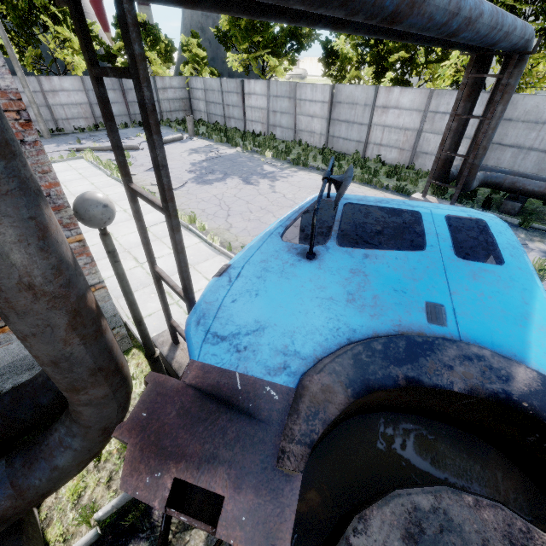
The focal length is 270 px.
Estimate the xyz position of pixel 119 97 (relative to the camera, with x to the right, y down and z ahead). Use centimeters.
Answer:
(-1329, -1521, 2369)

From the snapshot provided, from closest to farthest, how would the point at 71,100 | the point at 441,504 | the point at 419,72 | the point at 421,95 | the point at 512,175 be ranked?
the point at 441,504 < the point at 512,175 < the point at 421,95 < the point at 419,72 < the point at 71,100

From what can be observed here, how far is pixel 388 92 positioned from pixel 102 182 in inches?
597

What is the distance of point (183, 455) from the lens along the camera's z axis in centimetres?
126

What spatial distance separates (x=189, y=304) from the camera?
306 cm

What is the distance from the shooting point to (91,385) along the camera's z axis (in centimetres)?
248

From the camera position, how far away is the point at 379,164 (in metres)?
16.0

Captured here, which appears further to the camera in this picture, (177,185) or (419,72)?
(419,72)

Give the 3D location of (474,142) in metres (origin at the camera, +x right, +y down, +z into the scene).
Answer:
(6.58, -4.24, 8.91)

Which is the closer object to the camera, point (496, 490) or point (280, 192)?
point (496, 490)

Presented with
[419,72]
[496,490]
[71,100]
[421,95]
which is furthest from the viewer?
[71,100]

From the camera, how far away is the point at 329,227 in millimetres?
3346

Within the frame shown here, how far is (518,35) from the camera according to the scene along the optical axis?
6.12 metres

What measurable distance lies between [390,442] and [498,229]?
6.51 feet

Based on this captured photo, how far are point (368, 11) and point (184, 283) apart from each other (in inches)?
139

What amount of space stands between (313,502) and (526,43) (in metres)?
10.8

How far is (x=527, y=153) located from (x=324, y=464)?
15.7 meters

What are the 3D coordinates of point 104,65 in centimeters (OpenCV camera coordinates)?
(-4274, -5269, 6925)

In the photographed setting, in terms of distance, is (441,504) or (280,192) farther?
(280,192)

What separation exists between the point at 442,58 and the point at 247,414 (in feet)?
71.1

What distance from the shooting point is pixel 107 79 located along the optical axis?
22688 mm

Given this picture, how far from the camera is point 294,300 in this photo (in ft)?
6.11

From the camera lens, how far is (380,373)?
1438 millimetres
